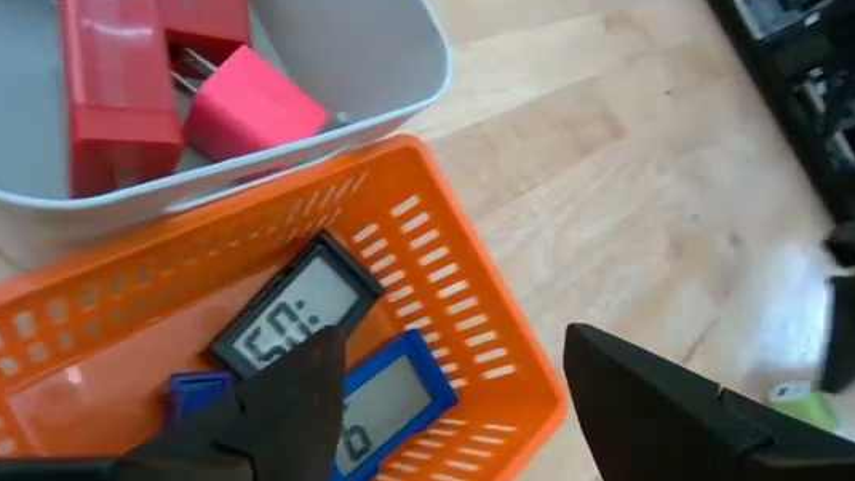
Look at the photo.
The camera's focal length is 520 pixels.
- Would a gripper starting at the left edge of the image have less or more risk of hitting the small blue block located at (200, 389) than one at the right edge?
- More
- In standard image coordinates, is the x value of the small blue block located at (200, 389) greater than half the image width?
- No
